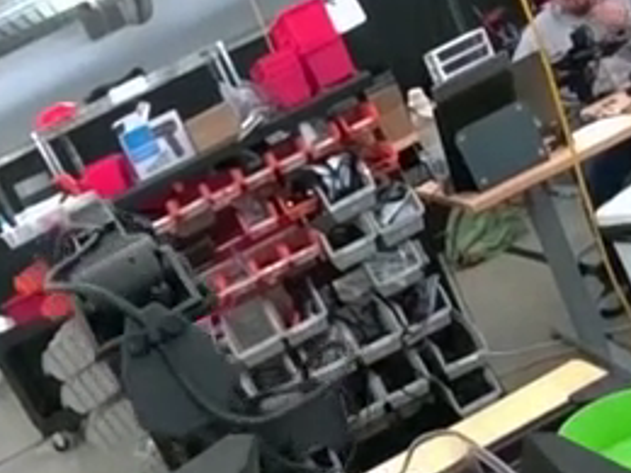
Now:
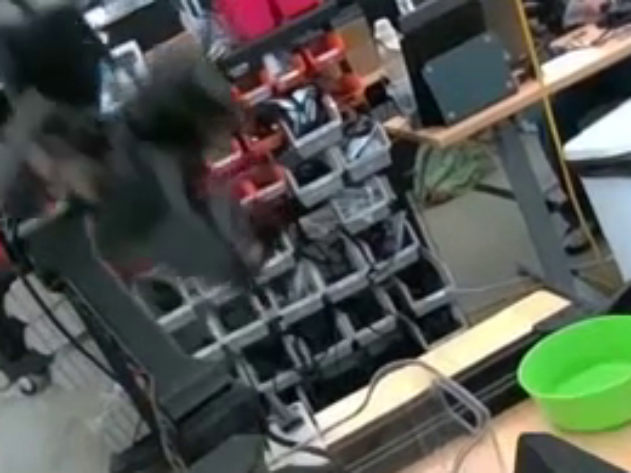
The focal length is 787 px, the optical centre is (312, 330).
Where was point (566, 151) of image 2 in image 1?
[599, 216]
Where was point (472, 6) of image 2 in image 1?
[503, 76]
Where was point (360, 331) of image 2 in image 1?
[392, 393]
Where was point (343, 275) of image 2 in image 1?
[376, 337]
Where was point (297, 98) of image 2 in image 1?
[331, 164]
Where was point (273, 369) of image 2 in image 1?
[305, 430]
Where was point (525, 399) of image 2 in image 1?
hidden
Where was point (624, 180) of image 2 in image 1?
out of view
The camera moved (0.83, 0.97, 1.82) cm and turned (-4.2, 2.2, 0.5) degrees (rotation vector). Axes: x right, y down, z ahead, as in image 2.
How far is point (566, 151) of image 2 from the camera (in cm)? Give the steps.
In image 1: (599, 216)
Lens distortion: small
Corrected for the turn = (599, 216) rotated by (4.2, -2.2, -0.5) degrees = (568, 156)
Shift in y = 156 - 151 = 5 px, too small to triangulate
Depth ~ 223.9 cm
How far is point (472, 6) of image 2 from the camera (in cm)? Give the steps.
In image 1: (503, 76)
Lens distortion: small
Corrected for the turn = (503, 76) rotated by (4.2, -2.2, -0.5) degrees = (473, 12)
Shift in y = 12 - 6 = 6 px, too small to triangulate
Depth ~ 231.2 cm
